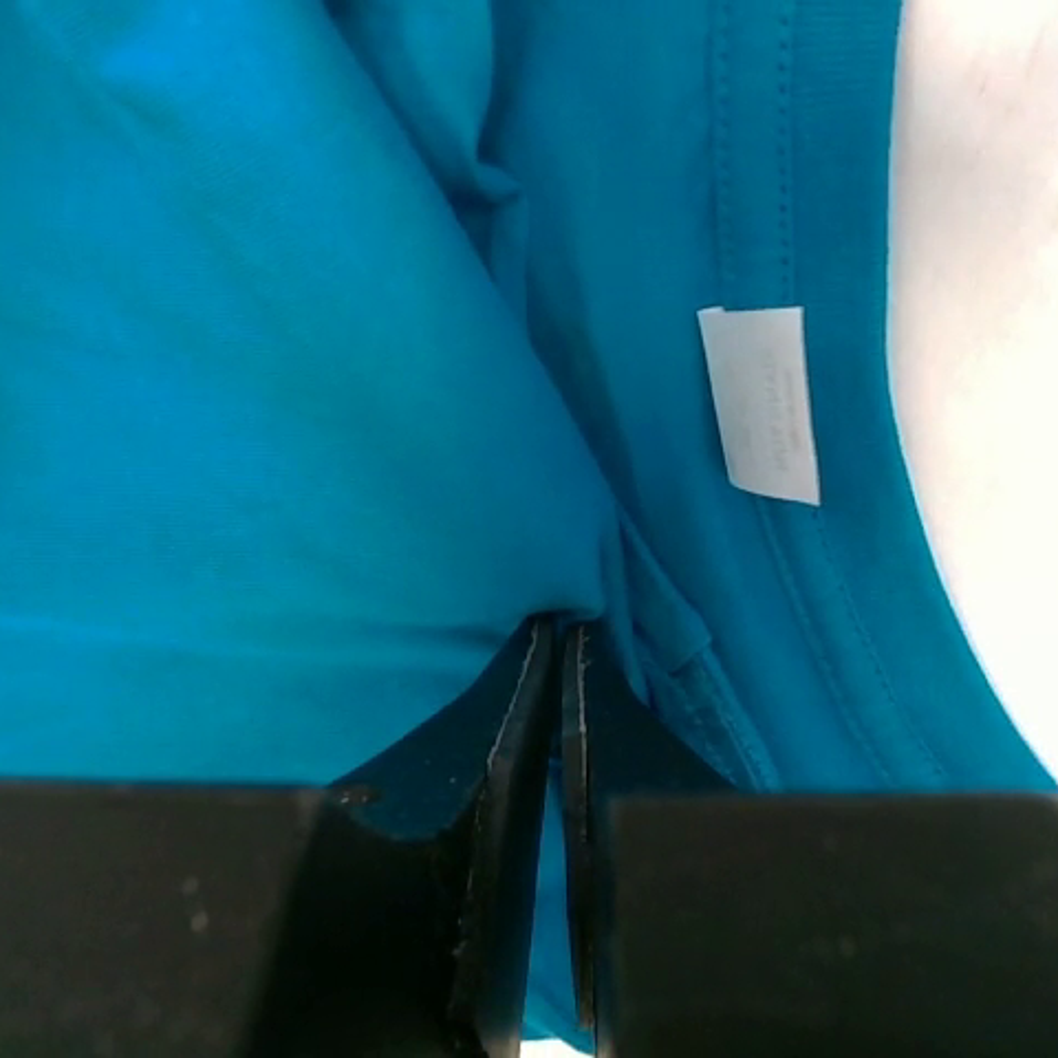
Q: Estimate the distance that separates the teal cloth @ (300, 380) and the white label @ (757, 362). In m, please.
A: 0.069 m.
